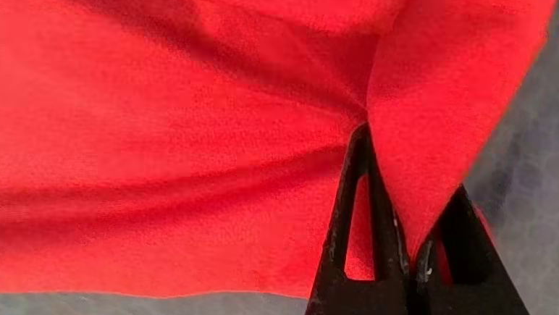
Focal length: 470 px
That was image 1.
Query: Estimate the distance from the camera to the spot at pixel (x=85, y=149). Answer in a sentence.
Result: It's roughly 134 millimetres from the lens.
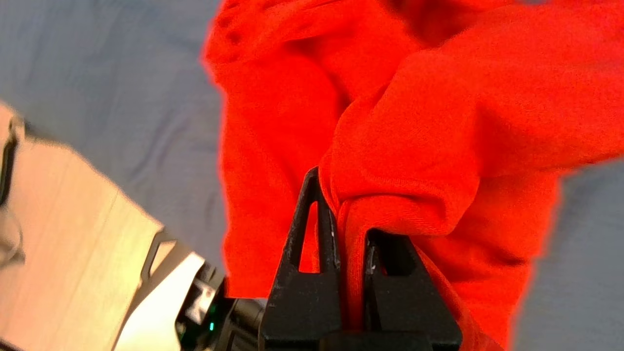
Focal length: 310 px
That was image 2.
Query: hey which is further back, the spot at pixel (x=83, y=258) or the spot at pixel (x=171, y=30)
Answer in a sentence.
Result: The spot at pixel (x=83, y=258) is more distant.
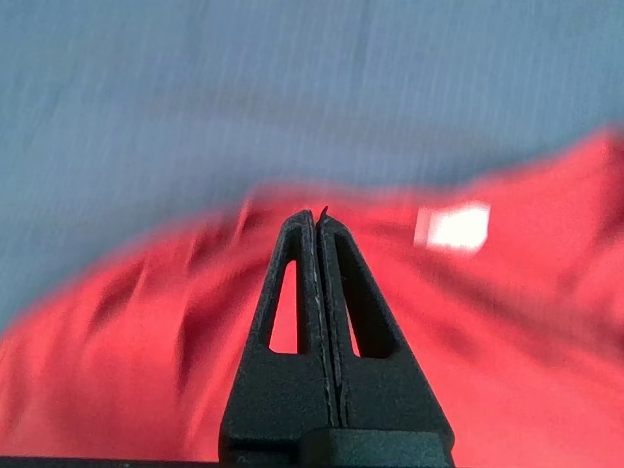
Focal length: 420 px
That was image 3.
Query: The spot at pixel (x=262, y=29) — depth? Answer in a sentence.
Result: The depth is 190 millimetres.
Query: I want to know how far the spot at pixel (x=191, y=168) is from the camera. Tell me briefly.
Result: About 183 millimetres.
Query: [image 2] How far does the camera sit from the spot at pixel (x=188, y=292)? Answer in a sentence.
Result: I'd say 710 millimetres.
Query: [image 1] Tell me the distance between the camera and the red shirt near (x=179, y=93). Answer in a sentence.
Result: Its depth is about 122 millimetres.
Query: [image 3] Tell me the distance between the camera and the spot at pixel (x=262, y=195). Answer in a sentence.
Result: The depth is 192 millimetres.
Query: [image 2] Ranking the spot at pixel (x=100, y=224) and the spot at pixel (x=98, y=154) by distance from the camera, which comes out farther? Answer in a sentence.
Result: The spot at pixel (x=100, y=224) is further.
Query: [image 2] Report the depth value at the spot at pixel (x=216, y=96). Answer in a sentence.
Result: The spot at pixel (x=216, y=96) sits about 218 millimetres away.
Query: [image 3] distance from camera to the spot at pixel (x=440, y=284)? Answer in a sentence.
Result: The spot at pixel (x=440, y=284) sits about 216 millimetres away.
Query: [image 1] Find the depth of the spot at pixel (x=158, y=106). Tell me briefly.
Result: Close to 124 millimetres.
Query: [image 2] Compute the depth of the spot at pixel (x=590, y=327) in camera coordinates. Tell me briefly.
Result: Roughly 202 millimetres from the viewpoint.
